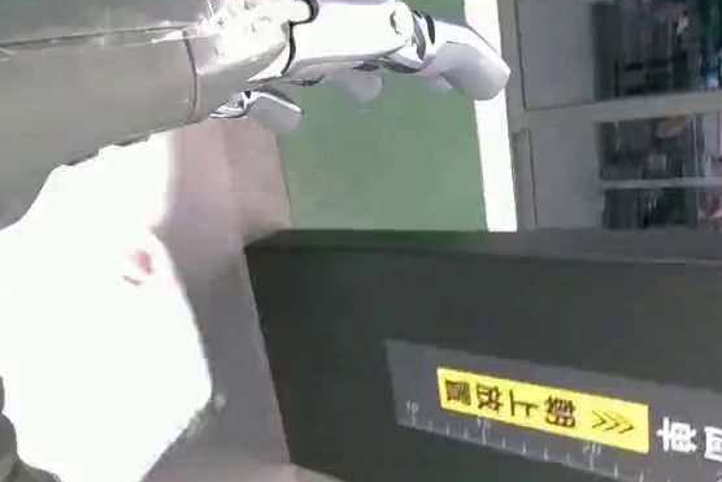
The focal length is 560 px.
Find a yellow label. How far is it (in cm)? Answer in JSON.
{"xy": [605, 421], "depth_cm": 22.6}
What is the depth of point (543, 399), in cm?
24.0
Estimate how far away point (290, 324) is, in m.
0.321
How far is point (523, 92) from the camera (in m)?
2.380
